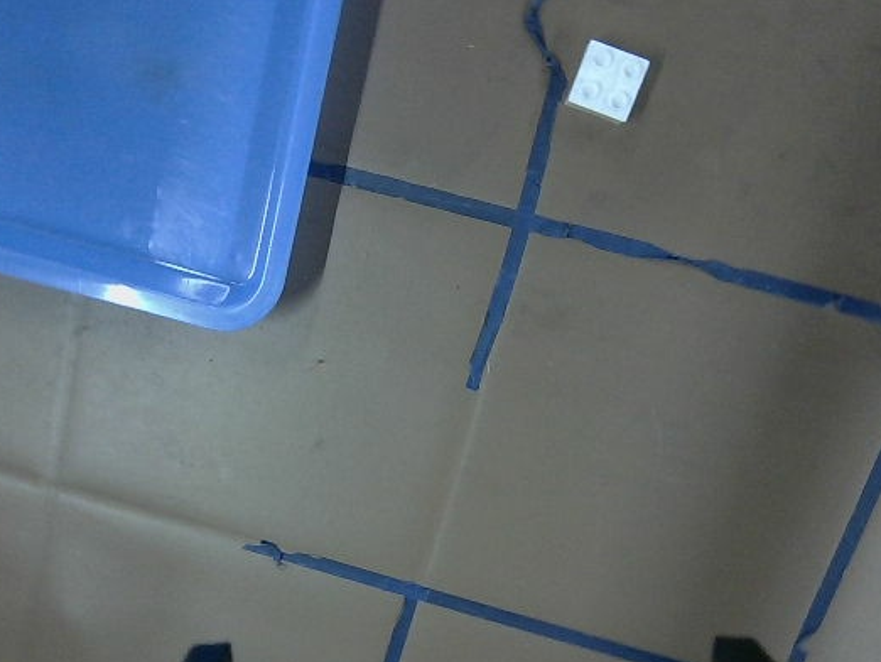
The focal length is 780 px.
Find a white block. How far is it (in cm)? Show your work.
Position in the image: (611, 75)
Edge pixels: (579, 70), (637, 93)
Size in the image = sqrt((637 - 579)^2 + (93 - 70)^2) = 62 px
Real size ≈ 3.2 cm
Distance = focal length * real size / size in the image = 780 * 3.2 / 62 = 40.3 cm
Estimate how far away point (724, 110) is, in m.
0.415
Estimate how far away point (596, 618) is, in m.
0.492
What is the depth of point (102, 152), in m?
0.453
